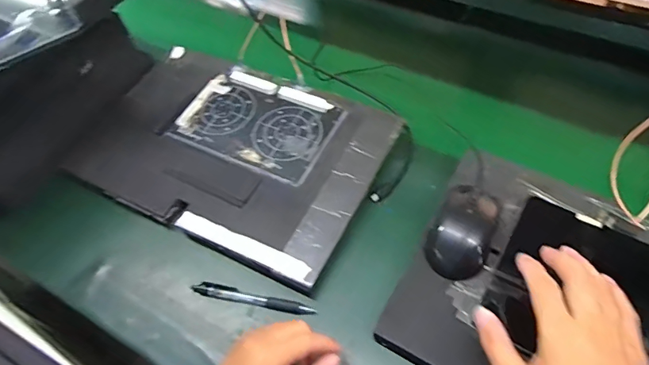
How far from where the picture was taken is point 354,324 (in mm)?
469

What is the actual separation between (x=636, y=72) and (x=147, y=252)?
0.750 metres

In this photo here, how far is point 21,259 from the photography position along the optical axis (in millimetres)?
512

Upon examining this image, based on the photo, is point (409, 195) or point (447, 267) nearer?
point (447, 267)

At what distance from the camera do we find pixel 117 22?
0.623 meters

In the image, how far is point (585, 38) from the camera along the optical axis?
0.708 m

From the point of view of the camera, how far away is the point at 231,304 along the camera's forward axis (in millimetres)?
486

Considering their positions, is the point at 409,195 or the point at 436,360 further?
the point at 409,195

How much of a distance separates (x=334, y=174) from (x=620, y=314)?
31.1 centimetres

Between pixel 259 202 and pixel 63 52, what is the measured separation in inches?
12.85

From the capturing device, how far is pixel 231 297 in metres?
0.484

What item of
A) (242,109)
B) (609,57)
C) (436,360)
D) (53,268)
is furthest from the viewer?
(609,57)

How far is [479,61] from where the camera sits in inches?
31.43

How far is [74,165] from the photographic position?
0.565 metres

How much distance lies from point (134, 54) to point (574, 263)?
61.5 centimetres

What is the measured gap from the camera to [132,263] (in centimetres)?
51.5

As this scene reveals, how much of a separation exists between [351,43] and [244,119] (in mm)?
324

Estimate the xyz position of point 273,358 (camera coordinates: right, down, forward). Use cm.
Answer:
(-4.3, 14.9, 37.6)

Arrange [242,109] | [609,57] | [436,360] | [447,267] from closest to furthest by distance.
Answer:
[436,360], [447,267], [242,109], [609,57]

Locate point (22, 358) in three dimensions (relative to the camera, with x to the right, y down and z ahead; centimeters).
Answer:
(-33.8, 19.7, 49.7)

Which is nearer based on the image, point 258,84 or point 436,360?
point 436,360

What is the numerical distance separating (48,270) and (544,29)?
2.614 feet

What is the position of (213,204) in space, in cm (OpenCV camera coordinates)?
(-13.2, 2.6, 52.9)
